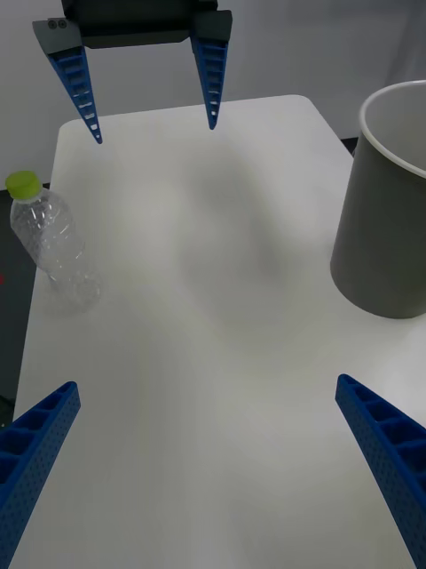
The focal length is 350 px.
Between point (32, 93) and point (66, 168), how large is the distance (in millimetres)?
1135

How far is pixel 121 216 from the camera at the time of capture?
59.4 centimetres

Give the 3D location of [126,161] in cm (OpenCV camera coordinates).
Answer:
(-16.5, -25.0, 69.1)

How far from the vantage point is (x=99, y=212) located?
1.959 feet

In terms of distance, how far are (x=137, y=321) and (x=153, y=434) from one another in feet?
0.49

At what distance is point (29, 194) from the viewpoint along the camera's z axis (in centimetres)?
33.3

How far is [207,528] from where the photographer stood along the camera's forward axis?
1.087ft

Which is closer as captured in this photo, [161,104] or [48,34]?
[48,34]

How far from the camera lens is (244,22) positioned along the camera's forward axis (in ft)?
4.83

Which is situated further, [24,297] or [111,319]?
[24,297]

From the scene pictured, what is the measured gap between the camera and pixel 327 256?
547 millimetres

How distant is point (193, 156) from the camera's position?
70.3 cm

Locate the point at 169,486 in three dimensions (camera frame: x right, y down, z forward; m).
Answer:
(-0.041, 0.202, 0.351)

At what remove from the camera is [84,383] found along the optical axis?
412mm

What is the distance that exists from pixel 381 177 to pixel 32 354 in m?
0.45

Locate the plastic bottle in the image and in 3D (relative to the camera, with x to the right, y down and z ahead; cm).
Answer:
[55,245], at (-16.7, -4.5, 37.8)

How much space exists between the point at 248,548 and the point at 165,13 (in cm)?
49.8

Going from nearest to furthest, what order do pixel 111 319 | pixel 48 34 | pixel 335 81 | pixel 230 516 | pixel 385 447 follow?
pixel 385 447, pixel 48 34, pixel 230 516, pixel 111 319, pixel 335 81
